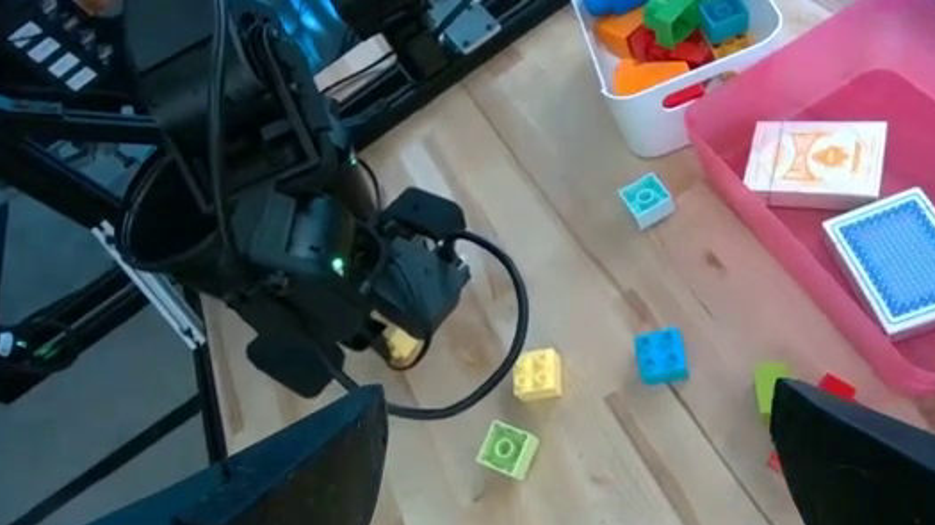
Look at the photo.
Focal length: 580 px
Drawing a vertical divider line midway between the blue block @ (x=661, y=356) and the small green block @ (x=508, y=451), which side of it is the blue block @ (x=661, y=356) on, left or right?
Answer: Right
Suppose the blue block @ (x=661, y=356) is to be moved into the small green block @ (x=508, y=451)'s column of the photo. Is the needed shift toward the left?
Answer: Yes
